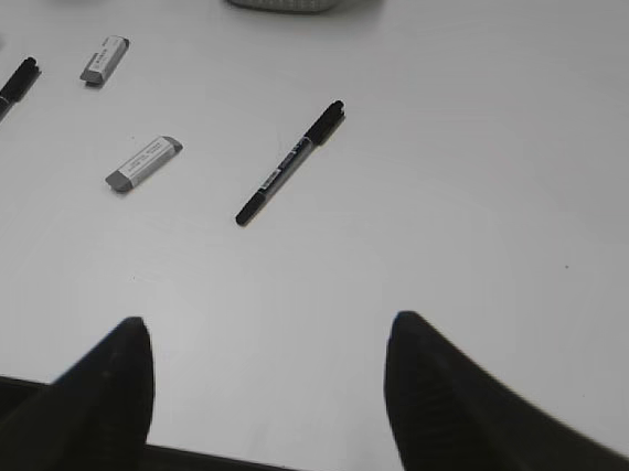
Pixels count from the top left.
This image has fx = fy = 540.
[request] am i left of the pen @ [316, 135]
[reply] yep
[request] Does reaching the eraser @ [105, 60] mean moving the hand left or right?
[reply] My answer: left.
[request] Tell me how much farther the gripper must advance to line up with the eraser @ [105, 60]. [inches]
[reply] Something like 15.3 inches.
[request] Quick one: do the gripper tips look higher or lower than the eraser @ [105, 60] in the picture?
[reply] In the picture, the gripper tips appear lower than the eraser @ [105, 60].
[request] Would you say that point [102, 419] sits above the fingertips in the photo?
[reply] Nope.
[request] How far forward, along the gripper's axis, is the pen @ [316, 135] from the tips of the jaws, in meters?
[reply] 0.320 meters more.
